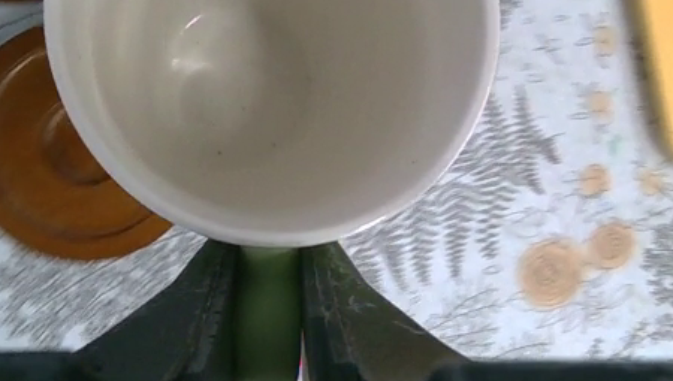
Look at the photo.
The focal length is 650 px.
Along the viewing direction, how far away is pixel (x=603, y=214)?
37.4 cm
what's the gap in depth from pixel (x=283, y=121) to pixel (x=80, y=274)
14.3 cm
Does pixel (x=177, y=260) fall at a range of less than 10 cm from the camera? Reply YES or NO.
NO
At what distance from the camera does pixel (x=183, y=283) appear?
10.3 cm
Need depth of pixel (x=643, y=208) from the camera.
38.1 cm
How much distance separates the camera from pixel (x=416, y=78)?
12.9 cm
How much is the distance from pixel (x=416, y=78) to pixel (x=183, y=283)?
6.1 cm
